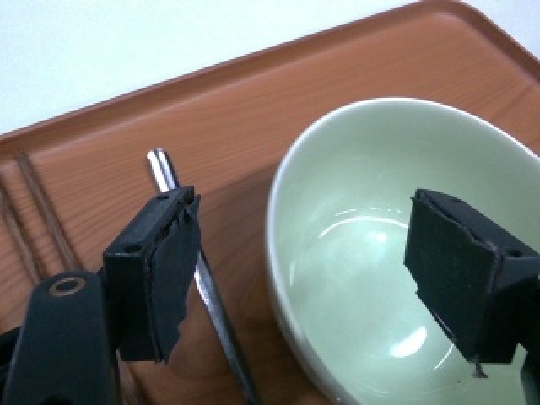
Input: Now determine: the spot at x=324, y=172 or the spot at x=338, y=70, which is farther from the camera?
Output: the spot at x=338, y=70
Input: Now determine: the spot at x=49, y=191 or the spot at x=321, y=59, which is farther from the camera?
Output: the spot at x=321, y=59
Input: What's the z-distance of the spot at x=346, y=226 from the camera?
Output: 18.1 cm
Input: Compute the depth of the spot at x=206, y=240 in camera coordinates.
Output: 16.6 cm
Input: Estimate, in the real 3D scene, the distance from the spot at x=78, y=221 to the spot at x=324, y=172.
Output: 10.8 cm
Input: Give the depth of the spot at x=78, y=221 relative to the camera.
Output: 15.9 cm
